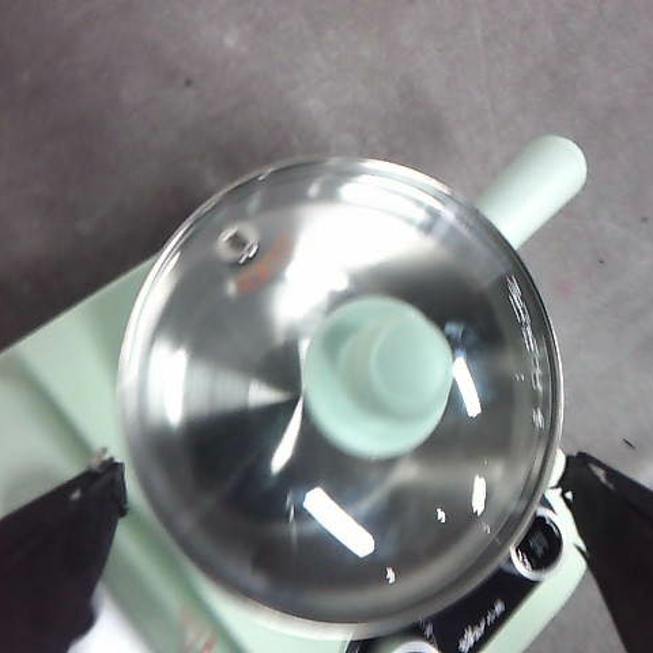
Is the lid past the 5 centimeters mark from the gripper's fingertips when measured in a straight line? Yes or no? Yes.
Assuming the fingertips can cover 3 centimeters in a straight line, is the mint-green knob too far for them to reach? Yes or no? Yes.
